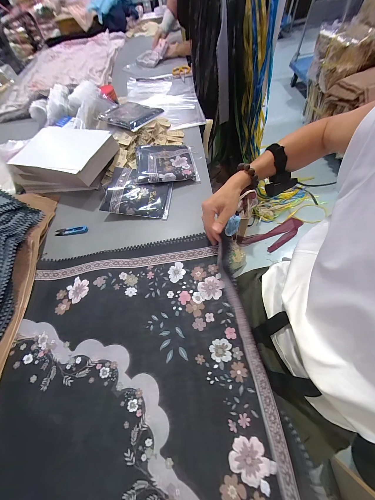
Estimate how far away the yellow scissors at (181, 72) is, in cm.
102.3
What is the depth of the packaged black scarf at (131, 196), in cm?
56.3
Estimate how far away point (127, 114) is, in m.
0.688
